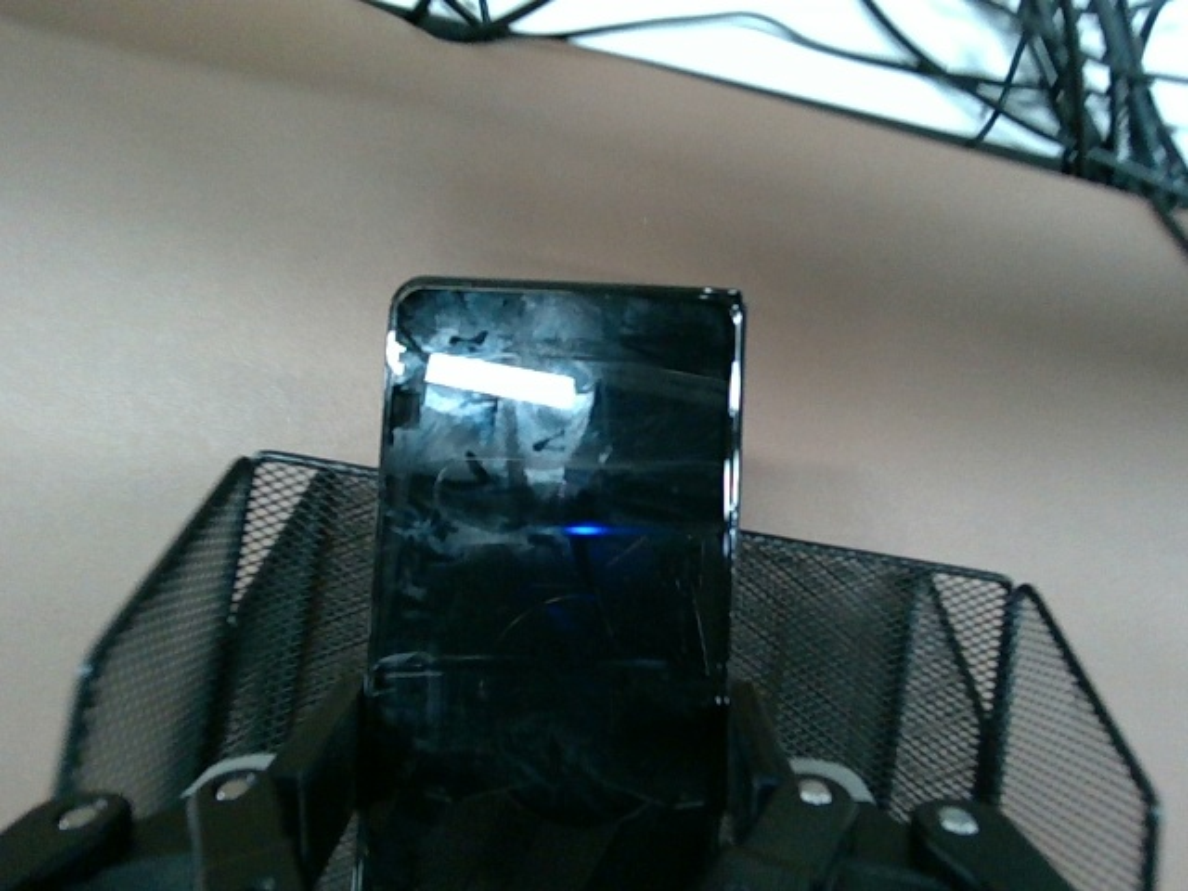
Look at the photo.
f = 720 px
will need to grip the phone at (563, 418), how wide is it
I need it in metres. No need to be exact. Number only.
0.07
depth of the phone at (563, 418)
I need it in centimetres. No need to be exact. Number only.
14
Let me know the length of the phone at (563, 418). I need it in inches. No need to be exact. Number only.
4
